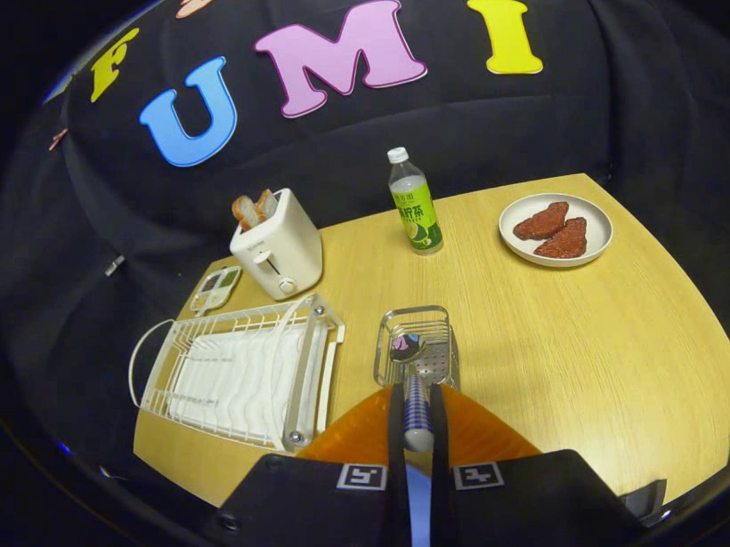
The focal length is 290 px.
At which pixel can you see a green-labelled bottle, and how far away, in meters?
(415,206), 0.432 meters

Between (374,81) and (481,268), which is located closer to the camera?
(481,268)

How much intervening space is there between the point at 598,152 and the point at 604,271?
22.83 inches

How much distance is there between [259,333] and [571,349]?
48.1 cm

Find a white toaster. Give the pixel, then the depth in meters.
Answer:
[278, 249], 0.480 meters

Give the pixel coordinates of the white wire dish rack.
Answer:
(239, 375)

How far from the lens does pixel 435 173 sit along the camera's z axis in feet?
2.22

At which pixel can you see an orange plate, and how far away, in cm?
(489, 434), 8.4 cm

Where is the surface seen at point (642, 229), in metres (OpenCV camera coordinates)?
(0.459, -0.088, 0.319)

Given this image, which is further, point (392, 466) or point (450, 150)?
point (450, 150)

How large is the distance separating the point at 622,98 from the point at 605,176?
1.024 feet

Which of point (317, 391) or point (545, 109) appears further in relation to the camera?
point (545, 109)

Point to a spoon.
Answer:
(408,347)

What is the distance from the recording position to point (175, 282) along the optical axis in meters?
0.97

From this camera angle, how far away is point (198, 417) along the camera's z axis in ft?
1.32

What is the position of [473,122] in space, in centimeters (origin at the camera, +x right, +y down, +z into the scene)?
(23.7, -41.4, 56.7)

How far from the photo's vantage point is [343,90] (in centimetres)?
53.2

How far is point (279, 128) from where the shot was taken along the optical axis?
1.984ft

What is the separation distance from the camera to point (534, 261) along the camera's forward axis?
1.200 ft

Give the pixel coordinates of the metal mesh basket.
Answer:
(442, 315)

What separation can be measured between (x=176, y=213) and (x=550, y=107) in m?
1.13

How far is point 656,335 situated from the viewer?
0.20 m

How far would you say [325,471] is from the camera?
6.5 cm
